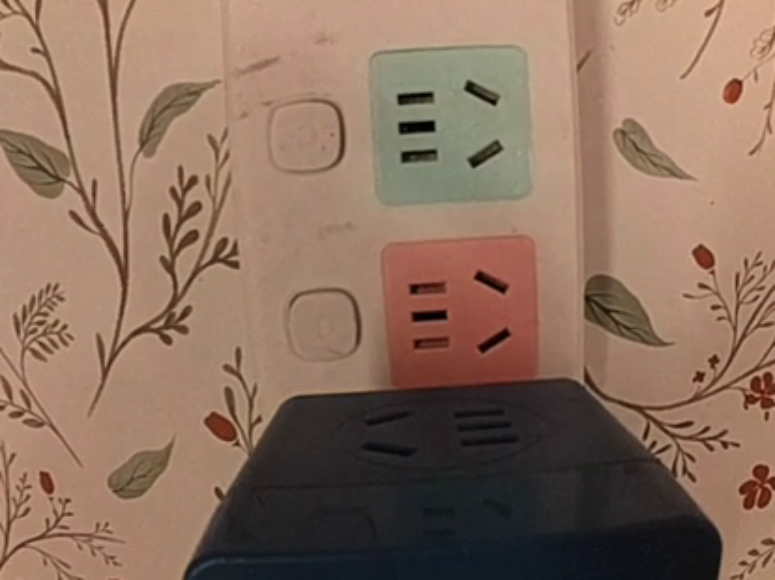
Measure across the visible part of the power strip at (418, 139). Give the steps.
Actual span ~ 7.5 cm
Opposite edges: (232, 150), (576, 130)
Apparent span = sqrt((576 - 232)**2 + (150 - 130)**2) = 345 px
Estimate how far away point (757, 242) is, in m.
0.175
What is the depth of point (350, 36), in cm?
12.5
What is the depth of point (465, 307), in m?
0.142
